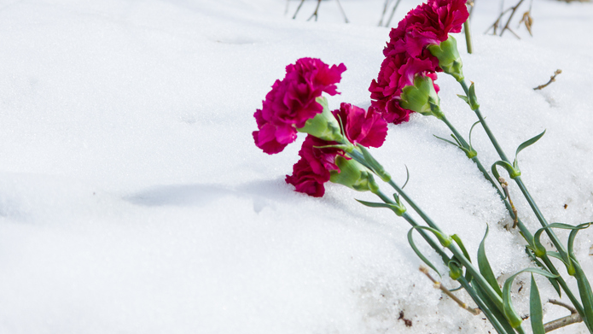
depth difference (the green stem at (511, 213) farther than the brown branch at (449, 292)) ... 10 centimeters
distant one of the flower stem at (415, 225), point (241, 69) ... Point (241, 69)
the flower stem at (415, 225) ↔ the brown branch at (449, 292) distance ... 5 centimeters
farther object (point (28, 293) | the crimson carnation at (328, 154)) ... The crimson carnation at (328, 154)
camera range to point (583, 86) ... 62 centimeters
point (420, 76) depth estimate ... 45 centimeters
